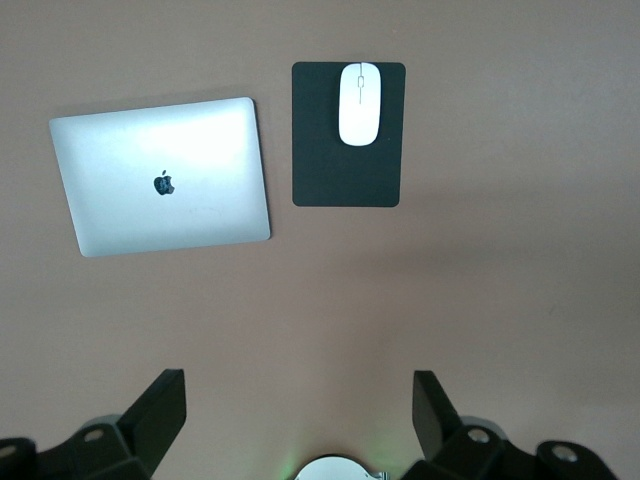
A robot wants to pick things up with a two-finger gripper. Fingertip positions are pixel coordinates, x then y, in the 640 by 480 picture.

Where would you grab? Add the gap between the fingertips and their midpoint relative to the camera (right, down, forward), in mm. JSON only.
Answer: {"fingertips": [[332, 105], [385, 106]], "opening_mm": 77, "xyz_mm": [53, -202, 565]}

